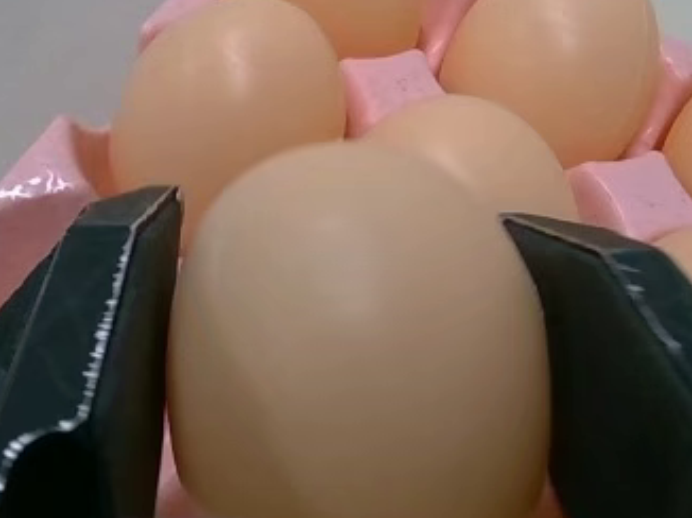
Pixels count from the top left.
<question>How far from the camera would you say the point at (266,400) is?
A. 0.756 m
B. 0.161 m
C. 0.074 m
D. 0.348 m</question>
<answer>C. 0.074 m</answer>
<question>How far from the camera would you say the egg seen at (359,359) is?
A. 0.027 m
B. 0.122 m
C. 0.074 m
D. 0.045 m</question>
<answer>C. 0.074 m</answer>
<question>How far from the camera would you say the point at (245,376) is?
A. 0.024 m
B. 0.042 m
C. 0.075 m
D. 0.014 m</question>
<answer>C. 0.075 m</answer>
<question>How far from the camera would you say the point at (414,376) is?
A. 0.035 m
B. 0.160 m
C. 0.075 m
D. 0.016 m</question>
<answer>C. 0.075 m</answer>
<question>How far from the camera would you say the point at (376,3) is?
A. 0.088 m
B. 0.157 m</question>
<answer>B. 0.157 m</answer>
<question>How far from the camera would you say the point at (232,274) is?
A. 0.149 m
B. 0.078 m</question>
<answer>B. 0.078 m</answer>
